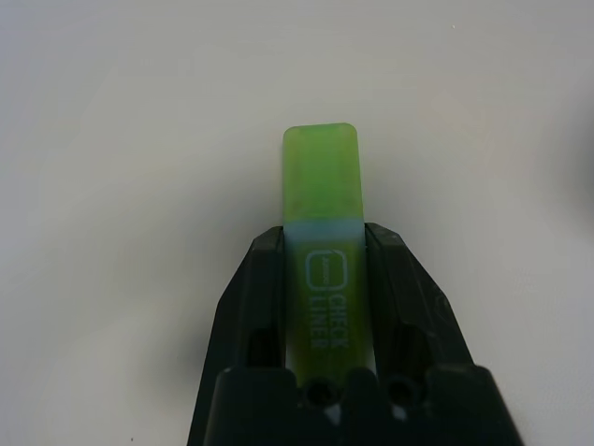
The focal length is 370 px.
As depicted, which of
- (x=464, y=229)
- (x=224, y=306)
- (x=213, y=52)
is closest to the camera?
(x=224, y=306)

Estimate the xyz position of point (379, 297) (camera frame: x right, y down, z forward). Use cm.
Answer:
(2.0, 1.8, 9.1)

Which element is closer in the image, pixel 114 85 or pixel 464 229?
pixel 464 229

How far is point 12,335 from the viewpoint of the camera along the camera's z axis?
0.367 feet

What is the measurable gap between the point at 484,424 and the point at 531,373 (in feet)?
0.170

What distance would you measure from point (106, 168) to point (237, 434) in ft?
0.345

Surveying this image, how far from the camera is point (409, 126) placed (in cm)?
12.0

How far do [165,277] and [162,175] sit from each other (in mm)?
35

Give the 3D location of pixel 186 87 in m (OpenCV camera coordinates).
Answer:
(-0.040, -0.049, 0.135)

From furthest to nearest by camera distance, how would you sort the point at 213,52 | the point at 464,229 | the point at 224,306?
1. the point at 213,52
2. the point at 464,229
3. the point at 224,306

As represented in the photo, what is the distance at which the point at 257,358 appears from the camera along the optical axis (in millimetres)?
75

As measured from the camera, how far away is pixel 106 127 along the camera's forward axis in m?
0.133

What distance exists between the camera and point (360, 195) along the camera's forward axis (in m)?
0.107

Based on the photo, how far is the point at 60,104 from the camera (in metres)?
0.139

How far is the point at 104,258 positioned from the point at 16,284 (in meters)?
0.030

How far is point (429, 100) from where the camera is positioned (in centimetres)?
12.3

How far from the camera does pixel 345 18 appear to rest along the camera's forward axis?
0.137 m

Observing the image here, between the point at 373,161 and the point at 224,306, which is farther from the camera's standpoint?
the point at 373,161

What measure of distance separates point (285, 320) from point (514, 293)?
63 mm

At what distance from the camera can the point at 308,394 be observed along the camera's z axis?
6.2 centimetres

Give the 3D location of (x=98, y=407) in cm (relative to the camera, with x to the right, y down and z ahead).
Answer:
(-5.5, 5.2, 10.3)

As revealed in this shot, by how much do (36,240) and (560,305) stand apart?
159 mm

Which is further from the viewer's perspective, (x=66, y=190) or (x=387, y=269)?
(x=66, y=190)
